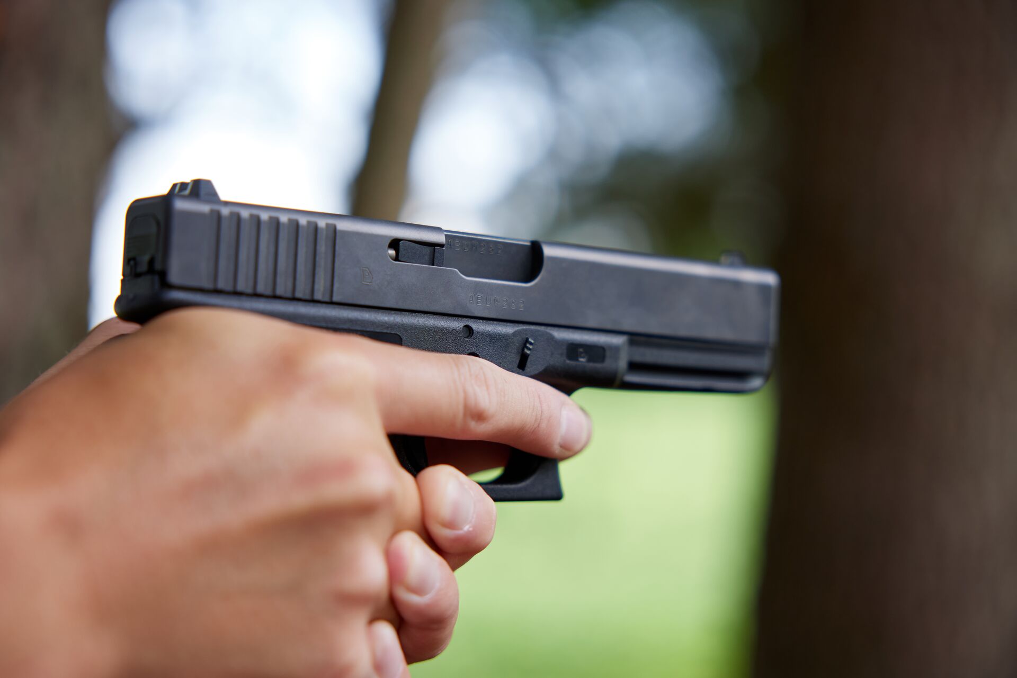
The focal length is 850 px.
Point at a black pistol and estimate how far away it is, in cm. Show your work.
Pixel: (462, 301)
Edges: (126, 245), (772, 352)
Size in the image = √((772 - 126)² + (352 - 245)²) = 655 px
Real size ≈ 18.3 cm
Distance = focal length · real size / size in the image = 850 · 18.3 / 655 = 23.7 cm
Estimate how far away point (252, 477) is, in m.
0.17
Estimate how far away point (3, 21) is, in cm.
34.6
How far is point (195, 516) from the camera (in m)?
0.16
